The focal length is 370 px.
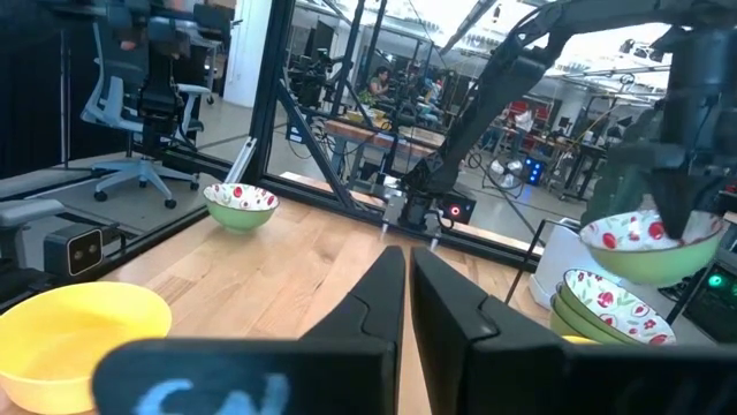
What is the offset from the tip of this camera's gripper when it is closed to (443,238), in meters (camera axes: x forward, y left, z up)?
(0.662, -0.152, -0.046)

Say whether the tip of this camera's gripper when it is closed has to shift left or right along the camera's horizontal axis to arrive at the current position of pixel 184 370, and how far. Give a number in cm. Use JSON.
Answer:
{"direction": "left", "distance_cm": 2.7}

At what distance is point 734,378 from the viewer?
3.5cm

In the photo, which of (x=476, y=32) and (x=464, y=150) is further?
(x=476, y=32)

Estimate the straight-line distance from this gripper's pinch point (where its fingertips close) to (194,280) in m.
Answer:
0.412

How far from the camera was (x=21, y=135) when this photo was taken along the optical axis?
2.091 meters

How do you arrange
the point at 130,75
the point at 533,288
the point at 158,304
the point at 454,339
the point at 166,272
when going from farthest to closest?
the point at 130,75 → the point at 533,288 → the point at 166,272 → the point at 158,304 → the point at 454,339

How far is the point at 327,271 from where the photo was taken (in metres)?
0.554

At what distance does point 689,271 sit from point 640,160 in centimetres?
12.7

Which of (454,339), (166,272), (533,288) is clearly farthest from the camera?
(533,288)

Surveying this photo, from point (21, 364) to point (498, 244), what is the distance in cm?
76.2

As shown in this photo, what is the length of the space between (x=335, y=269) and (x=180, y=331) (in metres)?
0.242

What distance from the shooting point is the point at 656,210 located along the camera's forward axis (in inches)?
16.35

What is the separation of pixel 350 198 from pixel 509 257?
35.2 centimetres

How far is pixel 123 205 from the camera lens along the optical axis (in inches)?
87.28

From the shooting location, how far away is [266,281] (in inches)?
19.26

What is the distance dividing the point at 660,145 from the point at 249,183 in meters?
0.709

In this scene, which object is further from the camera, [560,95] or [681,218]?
[560,95]

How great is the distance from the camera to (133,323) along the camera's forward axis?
335 millimetres

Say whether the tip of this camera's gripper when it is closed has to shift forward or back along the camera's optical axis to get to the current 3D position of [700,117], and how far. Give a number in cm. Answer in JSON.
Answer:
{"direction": "forward", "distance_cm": 25.9}

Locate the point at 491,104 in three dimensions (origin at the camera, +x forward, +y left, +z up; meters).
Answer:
(0.617, -0.209, 0.170)

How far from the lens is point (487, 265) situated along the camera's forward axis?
72.8 cm

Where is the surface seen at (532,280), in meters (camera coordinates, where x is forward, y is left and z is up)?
(0.670, -0.302, -0.134)

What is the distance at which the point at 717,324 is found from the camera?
8.795 feet

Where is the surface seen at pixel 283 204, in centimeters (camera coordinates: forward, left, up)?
(76.8, 16.7, 0.4)

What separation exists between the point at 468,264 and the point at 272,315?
41.4 cm

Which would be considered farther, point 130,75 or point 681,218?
point 130,75
